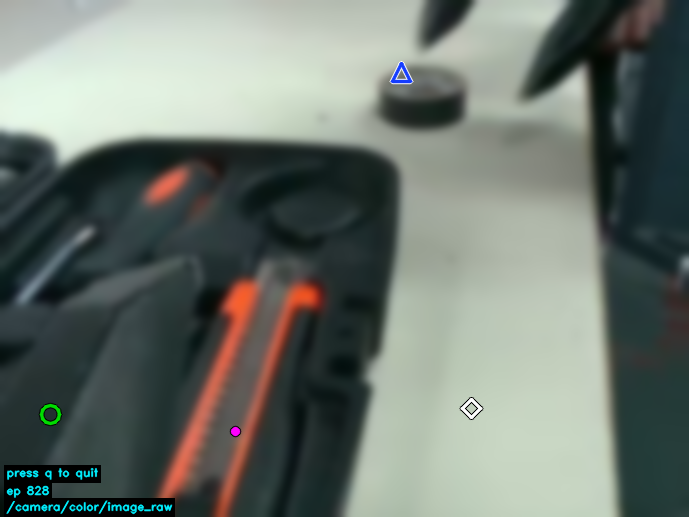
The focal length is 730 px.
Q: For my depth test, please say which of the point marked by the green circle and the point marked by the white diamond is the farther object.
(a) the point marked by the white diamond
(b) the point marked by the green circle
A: (a) the point marked by the white diamond
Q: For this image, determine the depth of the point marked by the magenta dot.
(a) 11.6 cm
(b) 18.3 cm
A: (b) 18.3 cm
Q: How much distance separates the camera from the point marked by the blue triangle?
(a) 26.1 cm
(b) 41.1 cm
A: (b) 41.1 cm
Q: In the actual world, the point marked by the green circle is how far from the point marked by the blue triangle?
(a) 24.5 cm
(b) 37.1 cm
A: (b) 37.1 cm
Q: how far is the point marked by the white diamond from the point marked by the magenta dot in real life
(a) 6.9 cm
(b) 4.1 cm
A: (a) 6.9 cm
